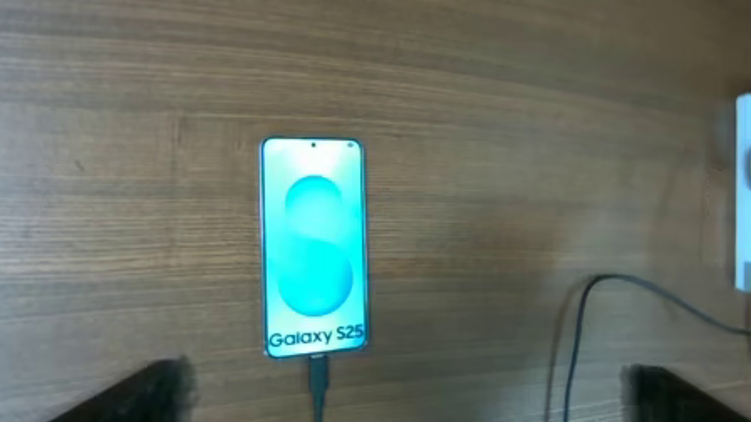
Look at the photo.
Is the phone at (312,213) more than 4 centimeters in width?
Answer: yep
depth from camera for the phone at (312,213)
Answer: 36.8 centimeters
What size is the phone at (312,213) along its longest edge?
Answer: 14.3 centimeters
